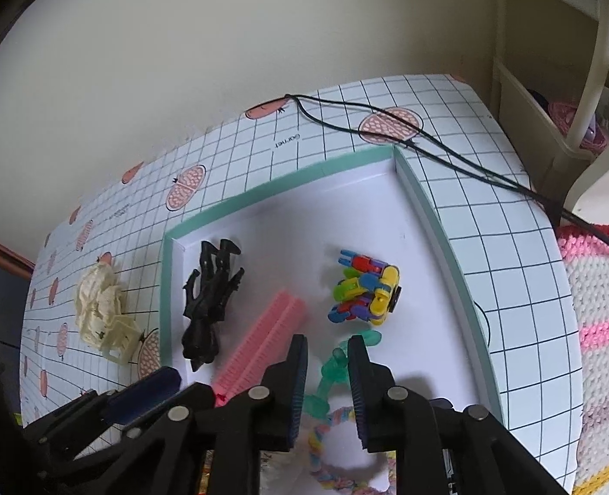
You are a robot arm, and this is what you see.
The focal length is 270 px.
How far away does point x=543, y=361 sit from the point where this was shot? No need to be exact. Tell me briefly.
11 cm.
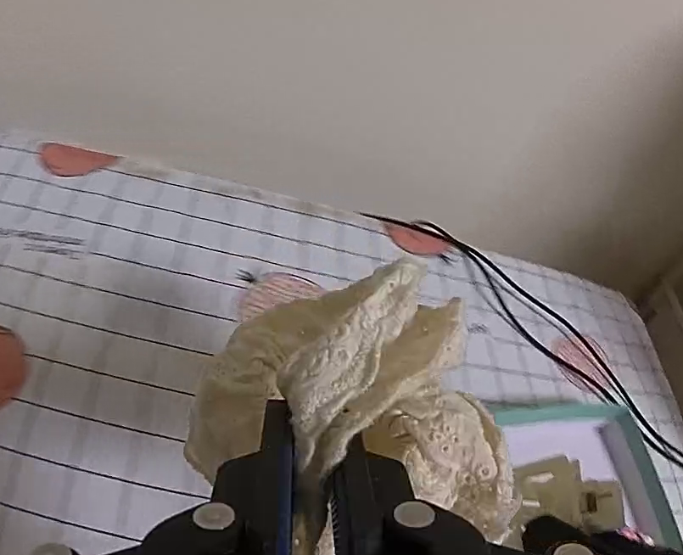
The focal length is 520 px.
How far away does point x=415, y=387 sit from the point where this was shot? No need to be exact. Tell me briefly.
12 cm.
